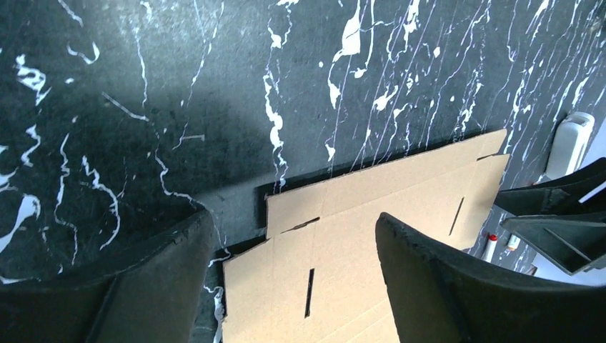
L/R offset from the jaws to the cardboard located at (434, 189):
12.3 cm to the right
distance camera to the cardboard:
27.1 cm
